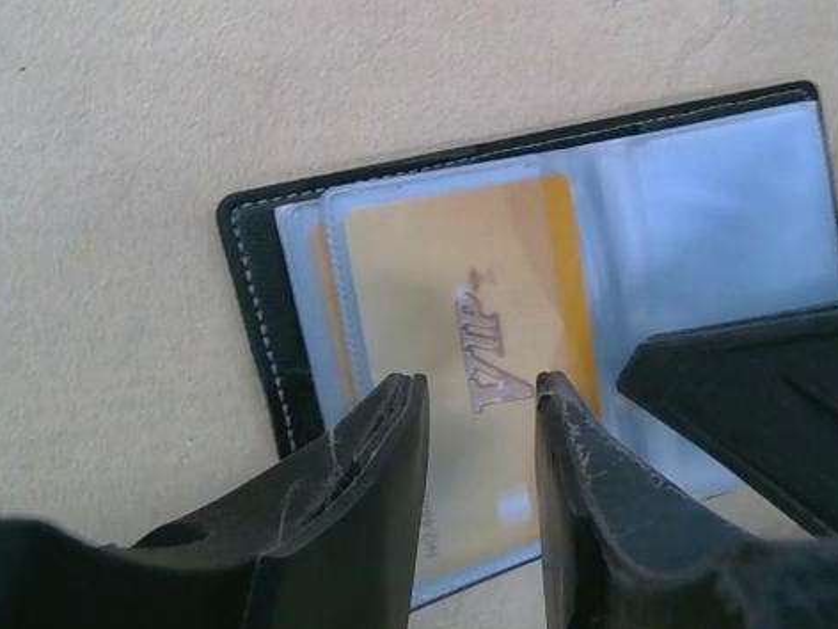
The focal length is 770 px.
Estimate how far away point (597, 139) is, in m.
0.187
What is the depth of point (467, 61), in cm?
17.9
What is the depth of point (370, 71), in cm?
17.1
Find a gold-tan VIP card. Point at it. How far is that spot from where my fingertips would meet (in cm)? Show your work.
Where the fingertips would meet: at (479, 390), depth ≈ 14.8 cm
Gold-tan VIP card: at (467, 288), depth ≈ 17.5 cm
Ahead = object depth - fingertip depth = 17.5 - 14.8 = 2.7 cm
Right of the fingertips ≈ -0.4 cm
Down from the fingertips ≈ -1.9 cm
Straight-line distance = √(ahead² + right² + down²) = √(2.7² + (-0.4)² + (-1.9)²) = 3.3 cm
